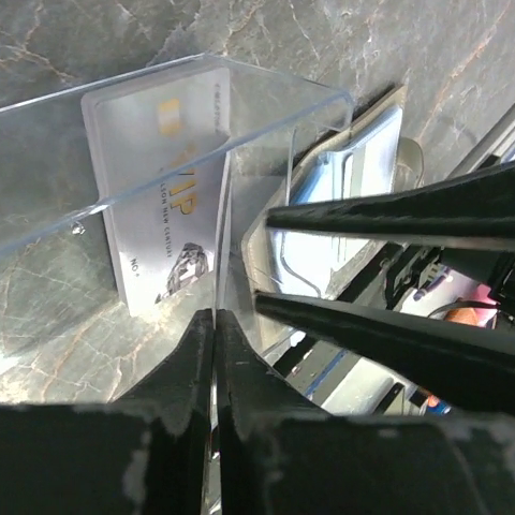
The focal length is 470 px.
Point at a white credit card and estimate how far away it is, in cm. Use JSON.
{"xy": [155, 117], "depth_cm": 16.1}
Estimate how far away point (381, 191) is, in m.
0.31
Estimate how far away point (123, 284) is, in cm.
17.9
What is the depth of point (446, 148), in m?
0.39
